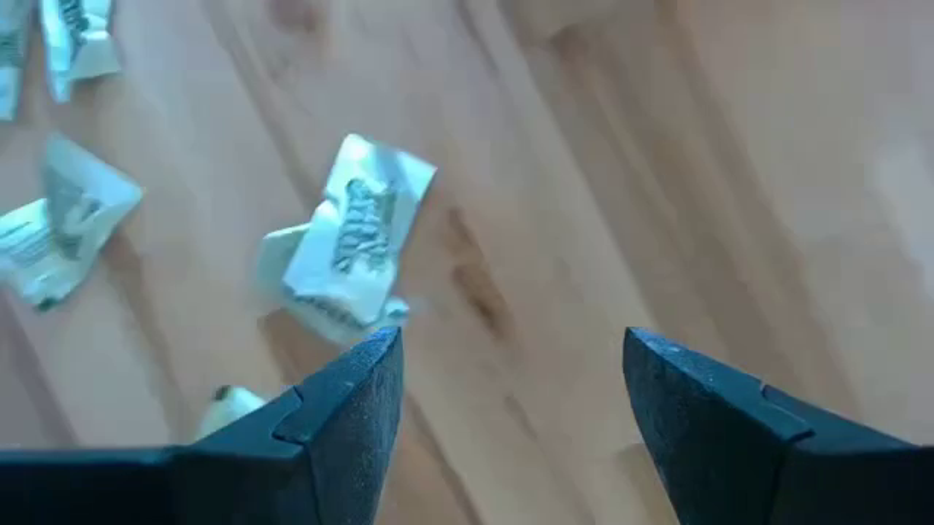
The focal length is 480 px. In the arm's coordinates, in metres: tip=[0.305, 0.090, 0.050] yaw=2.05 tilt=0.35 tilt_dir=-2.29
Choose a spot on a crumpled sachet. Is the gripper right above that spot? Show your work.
Crumpled sachet: pixel (352, 241)
Spot straight below the gripper: (527, 311)
Offset right in the picture ≈ -0.060 m
Offset up in the picture ≈ 0.024 m
Picture right, in the arm's axes = (cos(yaw), sin(yaw)) = (cos(2.05), sin(2.05)) = (-0.461, 0.887)
Picture up, in the arm's axes = (-sin(yaw), cos(yaw)) = (-0.887, -0.461)
Move = offset right · picture right + offset up · picture up = -0.060 · (-0.461, 0.887) + 0.024 · (-0.887, -0.461) = (0.006, -0.064) m
New position = tip + move = (0.305, 0.090) + (0.006, -0.064) = (0.311, 0.026) m
Length of the move = √(0.006² + (-0.064)²) = 0.064 m
Lined up (within 0.02 m)? 0.064 ≥ 0.02, so no
